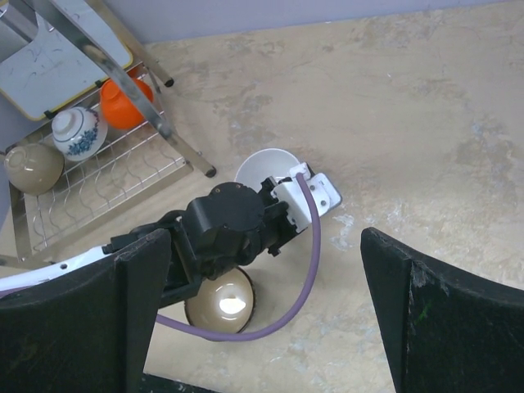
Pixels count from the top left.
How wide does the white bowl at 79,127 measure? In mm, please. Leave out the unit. 105
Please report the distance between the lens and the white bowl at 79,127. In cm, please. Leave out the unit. 61.6
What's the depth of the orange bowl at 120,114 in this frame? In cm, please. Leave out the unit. 61.2
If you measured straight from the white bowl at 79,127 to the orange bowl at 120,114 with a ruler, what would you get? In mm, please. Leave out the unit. 87
